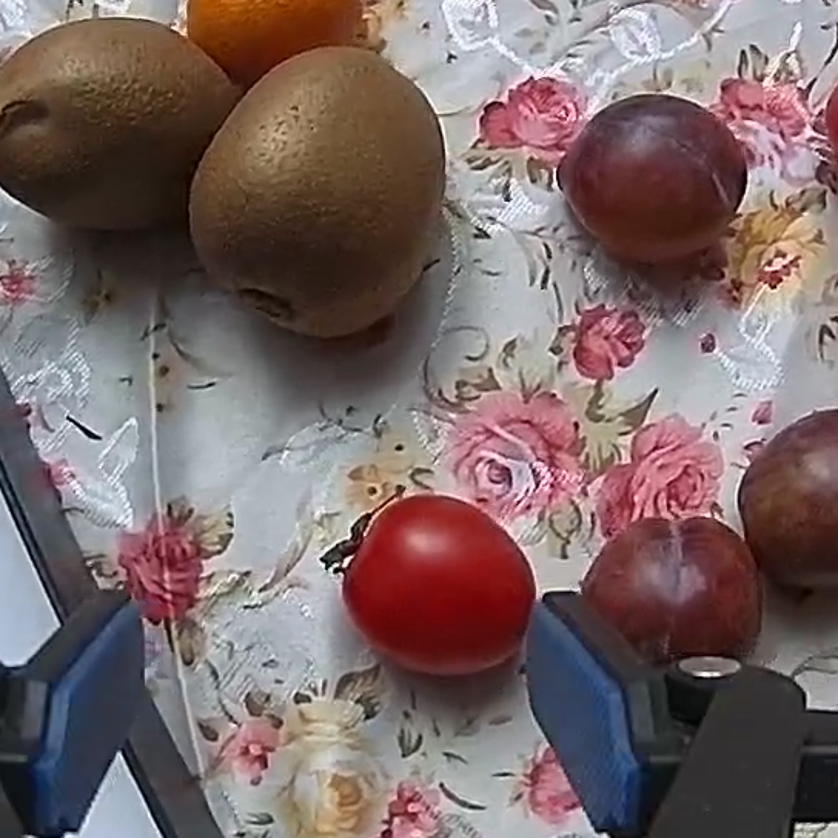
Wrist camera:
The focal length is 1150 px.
A scanner reads this picture one horizontal line at a time, beginning with the bottom line. Which of the kiwis or the red tomato at <436, 581> does it reach first?
the red tomato

If the red tomato at <436, 581> got shoved toward the plum, would it move to the right from the camera's view?
yes

Taking the top-left corner as the origin, which would have the minimum y pixel coordinate, the red tomato at <436, 581> or the kiwis?
the kiwis

Sharing only one half of the picture, right or left, which half would mostly leave out the kiwis?
right

If the kiwis started tipping sideways toward the red tomato at <436, 581>, which side of the kiwis, right or left as the camera sees it, would need a brace?
right

If one sentence says the plum is not left of centre and another says the plum is not right of centre, which sentence is wrong, the first or the second?
the second

